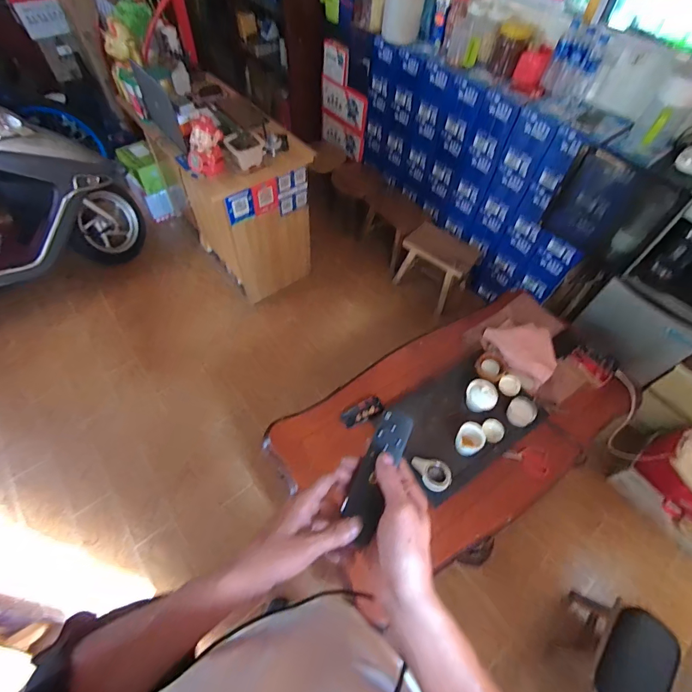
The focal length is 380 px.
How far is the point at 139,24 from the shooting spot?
1.604m

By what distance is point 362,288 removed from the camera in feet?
7.292

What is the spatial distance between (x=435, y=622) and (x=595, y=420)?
1204 mm

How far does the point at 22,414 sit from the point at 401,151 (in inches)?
87.52

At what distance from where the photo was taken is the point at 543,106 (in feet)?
4.679

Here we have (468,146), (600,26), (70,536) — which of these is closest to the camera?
(600,26)

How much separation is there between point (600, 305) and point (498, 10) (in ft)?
4.140

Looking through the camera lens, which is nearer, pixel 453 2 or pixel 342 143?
pixel 453 2

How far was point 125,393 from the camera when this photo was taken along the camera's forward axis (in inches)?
70.93

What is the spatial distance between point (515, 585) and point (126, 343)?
1955mm

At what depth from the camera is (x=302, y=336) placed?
6.559ft

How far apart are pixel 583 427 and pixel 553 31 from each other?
1509mm

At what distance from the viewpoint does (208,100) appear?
1703 mm

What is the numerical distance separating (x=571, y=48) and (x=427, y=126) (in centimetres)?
62.5

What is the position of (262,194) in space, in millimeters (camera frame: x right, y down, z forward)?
(-354, -649, 1559)

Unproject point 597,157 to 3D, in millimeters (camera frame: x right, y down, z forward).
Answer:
(857, -652, 1270)

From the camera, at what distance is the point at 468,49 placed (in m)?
1.522

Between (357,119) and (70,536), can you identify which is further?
(357,119)

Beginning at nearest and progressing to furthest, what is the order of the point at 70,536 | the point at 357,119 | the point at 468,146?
1. the point at 70,536
2. the point at 468,146
3. the point at 357,119

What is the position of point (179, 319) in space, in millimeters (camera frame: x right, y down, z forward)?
(-883, -154, 2003)

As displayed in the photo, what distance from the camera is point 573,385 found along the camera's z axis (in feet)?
4.367

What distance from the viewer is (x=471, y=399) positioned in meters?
1.195
